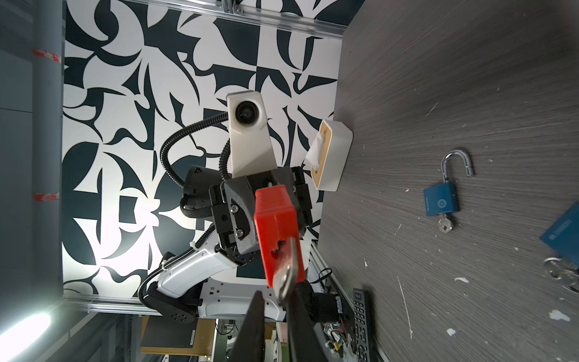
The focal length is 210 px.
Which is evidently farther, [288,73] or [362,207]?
[288,73]

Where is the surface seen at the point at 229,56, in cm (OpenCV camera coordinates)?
(-21.9, -41.8, 73.2)

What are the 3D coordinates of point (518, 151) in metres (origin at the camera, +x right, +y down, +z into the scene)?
(0.214, -0.026, 0.209)

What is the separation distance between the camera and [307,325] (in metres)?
0.071

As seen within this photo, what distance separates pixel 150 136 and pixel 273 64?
0.509m

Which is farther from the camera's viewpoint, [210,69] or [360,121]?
[210,69]

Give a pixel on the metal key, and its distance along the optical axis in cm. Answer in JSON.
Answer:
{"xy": [288, 267], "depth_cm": 9.2}

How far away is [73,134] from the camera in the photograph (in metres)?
0.666

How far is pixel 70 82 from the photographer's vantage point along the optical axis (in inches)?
25.79

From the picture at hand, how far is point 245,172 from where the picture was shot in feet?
0.674

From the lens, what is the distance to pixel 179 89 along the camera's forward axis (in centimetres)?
71.3

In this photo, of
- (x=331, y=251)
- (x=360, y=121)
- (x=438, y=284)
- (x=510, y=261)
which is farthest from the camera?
(x=331, y=251)

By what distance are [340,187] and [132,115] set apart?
29.35 inches

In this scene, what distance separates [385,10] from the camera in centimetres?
46.4

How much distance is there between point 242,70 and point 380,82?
0.498 metres

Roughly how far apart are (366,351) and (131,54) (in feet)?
3.360

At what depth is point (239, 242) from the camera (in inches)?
7.66

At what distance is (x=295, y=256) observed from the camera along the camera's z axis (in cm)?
9.4
